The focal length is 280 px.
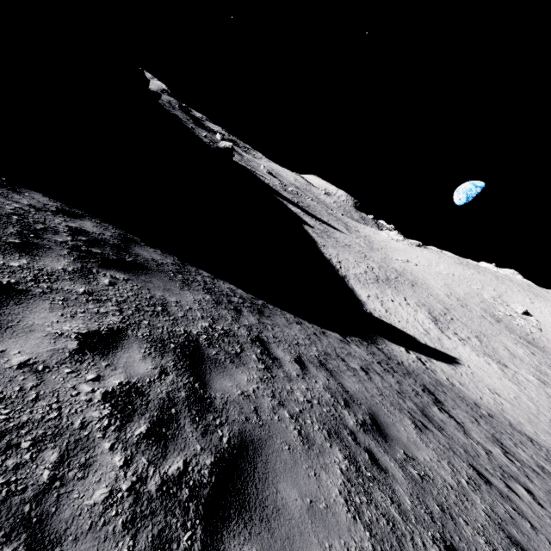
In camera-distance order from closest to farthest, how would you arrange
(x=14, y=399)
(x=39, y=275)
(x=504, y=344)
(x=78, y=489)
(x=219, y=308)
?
(x=78, y=489), (x=14, y=399), (x=39, y=275), (x=219, y=308), (x=504, y=344)

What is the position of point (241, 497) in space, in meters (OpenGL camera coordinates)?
(-0.28, -1.82, -2.26)

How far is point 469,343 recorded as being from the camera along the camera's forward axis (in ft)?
95.0

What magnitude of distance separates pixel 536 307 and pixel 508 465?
61175 millimetres

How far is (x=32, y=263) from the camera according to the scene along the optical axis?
3.51 m

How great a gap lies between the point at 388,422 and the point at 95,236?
7311 millimetres

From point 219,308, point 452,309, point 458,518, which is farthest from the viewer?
point 452,309

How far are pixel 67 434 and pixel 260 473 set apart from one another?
65.4 inches

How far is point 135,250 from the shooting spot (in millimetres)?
6180

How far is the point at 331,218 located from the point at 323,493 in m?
78.9

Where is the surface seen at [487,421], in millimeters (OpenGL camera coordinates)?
(9846, -6770, -12781)

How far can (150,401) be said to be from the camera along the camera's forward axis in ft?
8.55

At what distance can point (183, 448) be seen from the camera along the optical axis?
2.37 meters

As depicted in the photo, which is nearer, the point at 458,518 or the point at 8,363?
the point at 8,363

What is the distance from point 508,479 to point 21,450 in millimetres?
10103

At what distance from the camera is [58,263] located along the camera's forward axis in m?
3.86

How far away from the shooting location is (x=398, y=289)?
3809 cm

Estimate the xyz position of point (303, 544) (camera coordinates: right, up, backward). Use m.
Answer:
(0.22, -2.16, -2.21)

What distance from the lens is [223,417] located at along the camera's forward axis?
9.86ft

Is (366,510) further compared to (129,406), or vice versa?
(366,510)

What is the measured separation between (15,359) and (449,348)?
30829 millimetres

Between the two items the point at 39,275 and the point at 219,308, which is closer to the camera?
the point at 39,275

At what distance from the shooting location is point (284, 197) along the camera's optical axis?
229 ft
